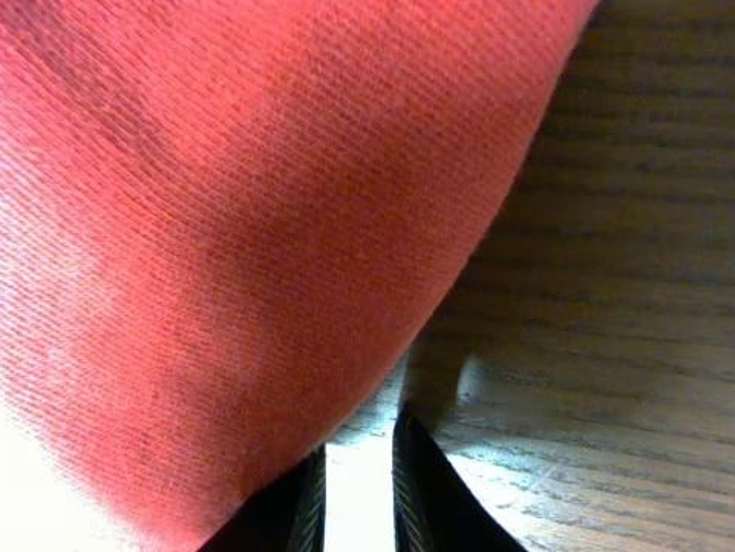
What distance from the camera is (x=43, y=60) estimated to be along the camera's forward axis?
0.068 m

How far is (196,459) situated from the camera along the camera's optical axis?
0.262 ft

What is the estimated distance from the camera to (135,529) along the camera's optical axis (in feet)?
0.283

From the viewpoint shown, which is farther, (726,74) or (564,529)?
(564,529)

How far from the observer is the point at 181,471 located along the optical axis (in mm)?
81

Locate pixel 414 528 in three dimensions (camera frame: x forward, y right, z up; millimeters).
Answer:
(68, 6, -34)

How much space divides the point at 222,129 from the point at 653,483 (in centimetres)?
9.3

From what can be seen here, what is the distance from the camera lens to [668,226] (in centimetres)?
7.3

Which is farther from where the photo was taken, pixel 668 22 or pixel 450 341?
pixel 450 341

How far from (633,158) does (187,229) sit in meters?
0.065

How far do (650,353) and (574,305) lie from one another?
0.046 ft

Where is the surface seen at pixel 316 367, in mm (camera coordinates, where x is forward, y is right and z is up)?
(80, -8, -15)

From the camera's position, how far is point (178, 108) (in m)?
0.069

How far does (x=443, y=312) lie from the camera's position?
0.284 feet

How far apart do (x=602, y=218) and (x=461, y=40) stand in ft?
0.111

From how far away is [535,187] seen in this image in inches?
2.98
